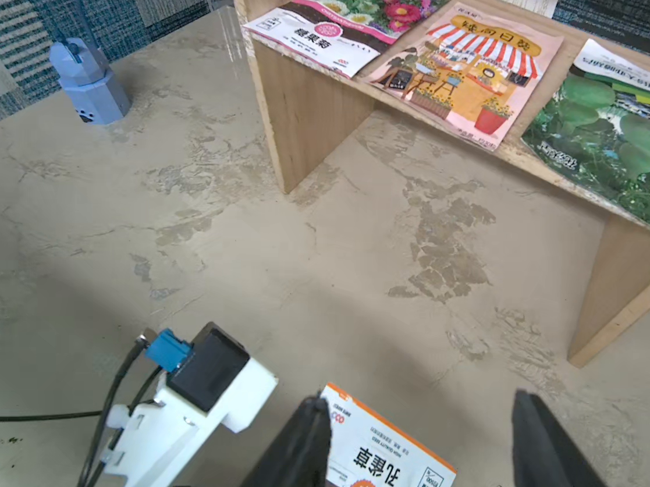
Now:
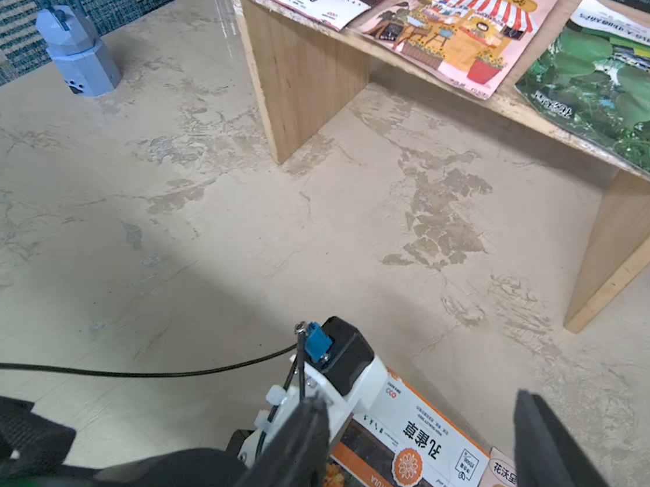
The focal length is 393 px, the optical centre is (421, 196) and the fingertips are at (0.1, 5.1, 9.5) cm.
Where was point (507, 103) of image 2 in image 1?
[514, 152]
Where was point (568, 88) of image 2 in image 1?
[573, 138]
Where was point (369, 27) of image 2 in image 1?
[379, 75]
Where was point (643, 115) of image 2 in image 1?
[646, 165]
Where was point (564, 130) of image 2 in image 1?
[569, 180]
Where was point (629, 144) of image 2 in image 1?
[633, 196]
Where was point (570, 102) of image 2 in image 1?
[575, 153]
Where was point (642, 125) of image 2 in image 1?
[645, 176]
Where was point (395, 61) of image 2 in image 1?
[405, 108]
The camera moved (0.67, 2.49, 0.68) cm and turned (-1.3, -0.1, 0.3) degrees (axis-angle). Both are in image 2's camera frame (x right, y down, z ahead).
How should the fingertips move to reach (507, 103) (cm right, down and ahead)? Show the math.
Match in image 1: (514, 152)
Lens distortion: small
With the camera's turn undone = (514, 152) rotated by (1.3, 0.1, -0.3) degrees = (515, 142)
Shift in y = 142 - 103 = 39 px
Pixels from centre = 142 - 196 = -54 px
Depth = (focal length * move down - pixels from centre * move ahead) / shift = (393 * 2.49 - (-54) * 0.68) / 39 = (978.57 - (-36.72)) / 39 = 1015.29 / 39 = 26.0 cm
Right of the camera: about 5.7 cm
Down from the camera: about -5.8 cm
From the fingertips = (right, down, depth) - fingertips = (5.7, -5.8, 26.0) - (0.1, 5.1, 9.5) = (5.6, -10.9, 16.5) cm
Between the fingers? no
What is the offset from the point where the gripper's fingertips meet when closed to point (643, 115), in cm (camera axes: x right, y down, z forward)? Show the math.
Match in image 1: (646, 165)
Lens distortion: small, but non-square pixels can throw off triangulation
Estimated depth: about 27.5 cm
Right of the camera: about 15.6 cm
Down from the camera: about -5.3 cm
From the fingertips = (right, down, depth) - fingertips = (15.6, -5.3, 27.5) - (0.1, 5.1, 9.5) = (15.5, -10.4, 18.0) cm
Between the fingers? no
